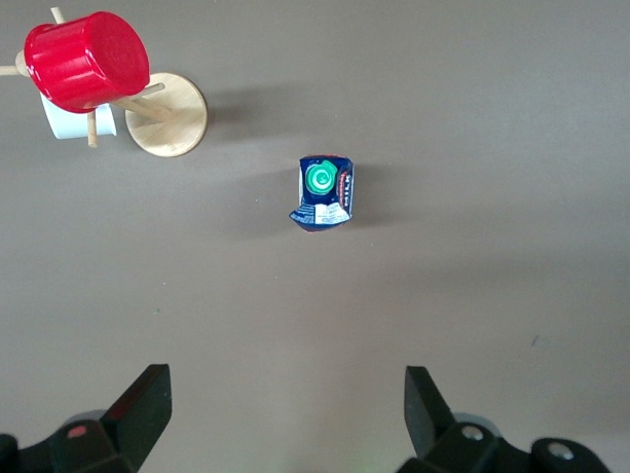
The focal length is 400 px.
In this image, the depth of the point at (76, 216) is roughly 64.1 cm.
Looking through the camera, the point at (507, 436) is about 67.0 cm away.
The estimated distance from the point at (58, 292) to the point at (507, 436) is 79.7 cm.
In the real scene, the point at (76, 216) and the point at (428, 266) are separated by 57.3 cm, point to point.
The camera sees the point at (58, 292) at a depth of 66.1 cm.
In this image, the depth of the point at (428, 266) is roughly 63.2 cm.
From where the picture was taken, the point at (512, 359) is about 64.9 cm away.
